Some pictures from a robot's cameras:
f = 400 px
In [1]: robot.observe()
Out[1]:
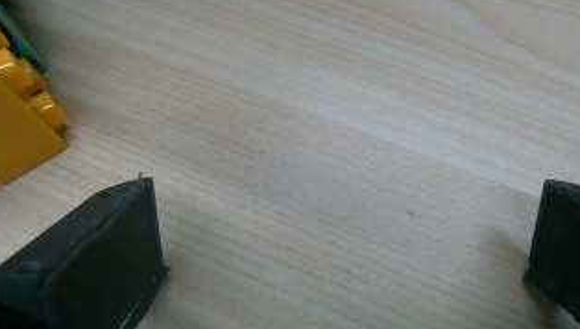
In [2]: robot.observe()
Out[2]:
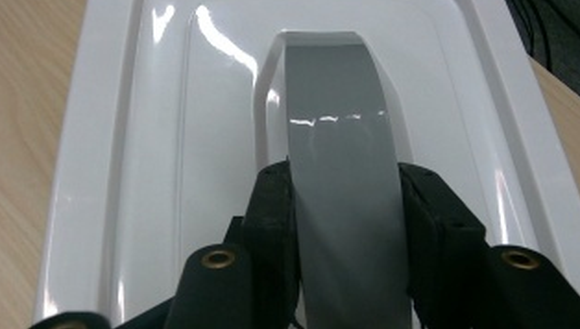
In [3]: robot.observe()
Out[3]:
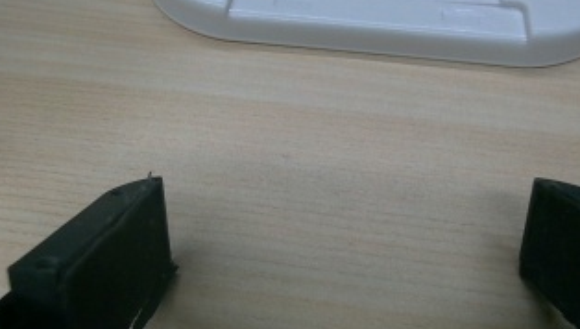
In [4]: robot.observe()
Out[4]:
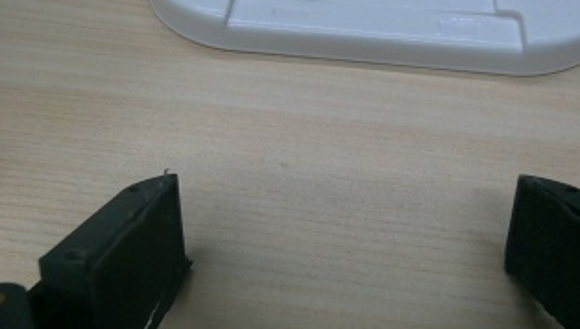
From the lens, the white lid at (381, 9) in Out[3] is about 12.4 cm away.
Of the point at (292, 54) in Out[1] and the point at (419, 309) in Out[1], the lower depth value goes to the point at (419, 309) in Out[1].
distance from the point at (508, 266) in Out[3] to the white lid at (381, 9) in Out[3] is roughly 8.3 cm
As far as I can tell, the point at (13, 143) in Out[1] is 10.2 cm from the camera.
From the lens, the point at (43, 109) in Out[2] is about 27.5 cm away.
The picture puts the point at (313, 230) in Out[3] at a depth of 10.2 cm.
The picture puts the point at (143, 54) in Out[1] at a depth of 13.1 cm.
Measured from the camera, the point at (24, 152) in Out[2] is 26.3 cm away.
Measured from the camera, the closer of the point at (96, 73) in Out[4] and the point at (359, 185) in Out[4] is the point at (359, 185) in Out[4].
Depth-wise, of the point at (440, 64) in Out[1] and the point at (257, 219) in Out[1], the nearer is the point at (257, 219) in Out[1].
